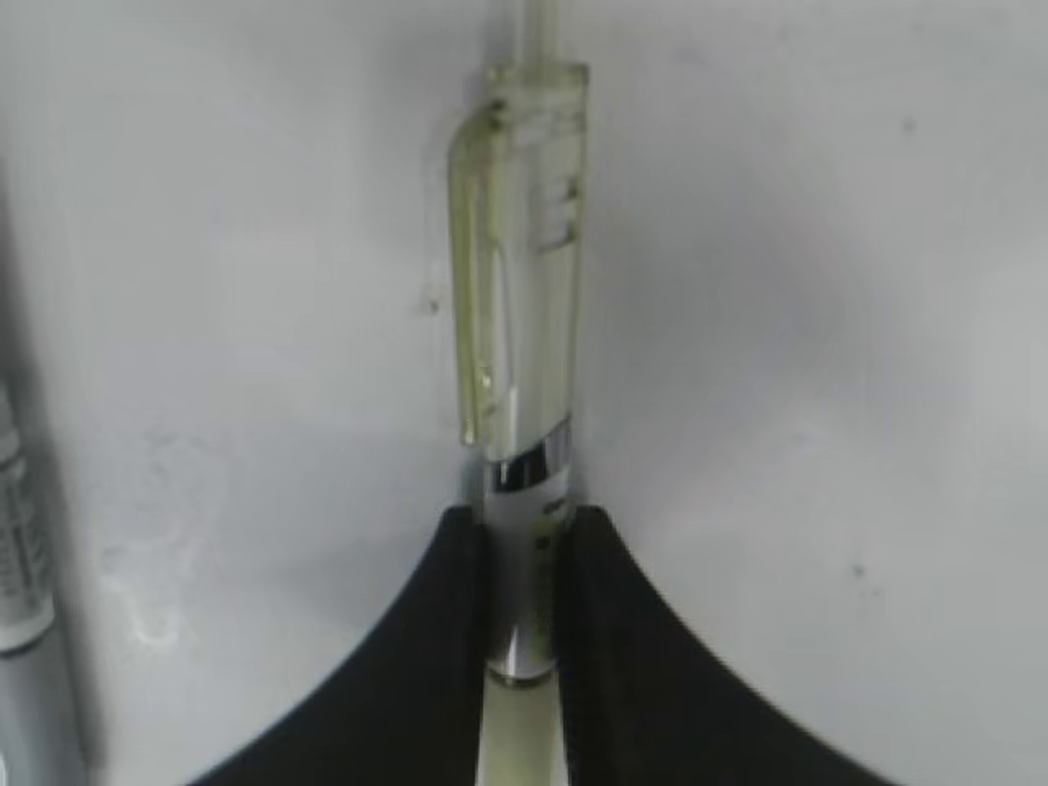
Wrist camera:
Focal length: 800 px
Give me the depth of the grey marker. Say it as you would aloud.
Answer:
five inches
